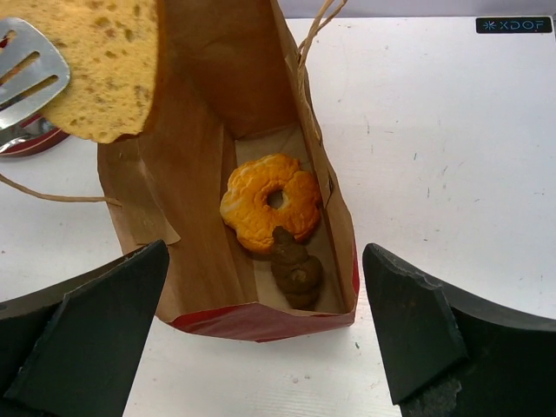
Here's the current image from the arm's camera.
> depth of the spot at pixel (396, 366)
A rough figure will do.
About 11 cm
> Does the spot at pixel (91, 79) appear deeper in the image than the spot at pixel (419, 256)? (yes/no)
No
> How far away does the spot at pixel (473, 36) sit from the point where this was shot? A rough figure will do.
About 55 cm
